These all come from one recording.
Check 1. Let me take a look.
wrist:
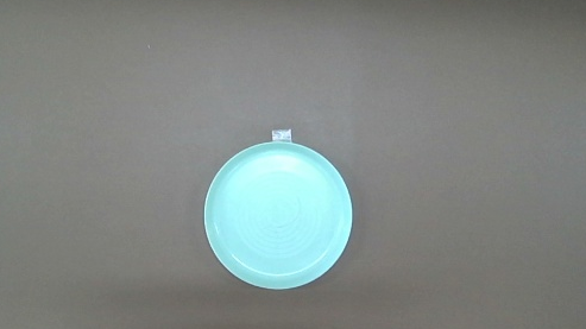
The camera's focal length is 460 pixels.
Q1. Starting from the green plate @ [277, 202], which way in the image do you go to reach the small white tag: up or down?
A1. up

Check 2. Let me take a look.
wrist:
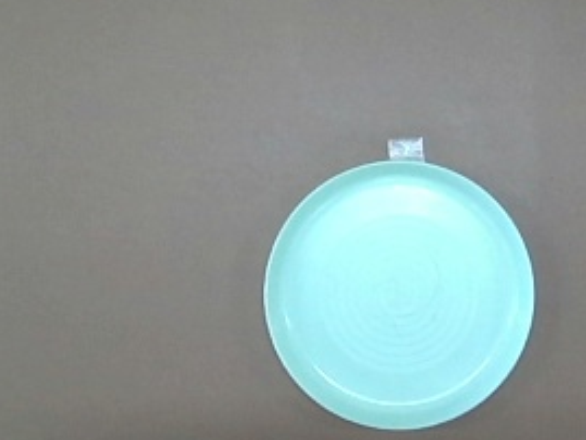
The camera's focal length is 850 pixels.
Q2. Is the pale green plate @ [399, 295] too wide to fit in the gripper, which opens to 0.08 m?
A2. yes

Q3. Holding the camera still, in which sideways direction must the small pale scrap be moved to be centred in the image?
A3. left

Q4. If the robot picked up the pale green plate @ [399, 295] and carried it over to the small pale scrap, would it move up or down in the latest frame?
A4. up

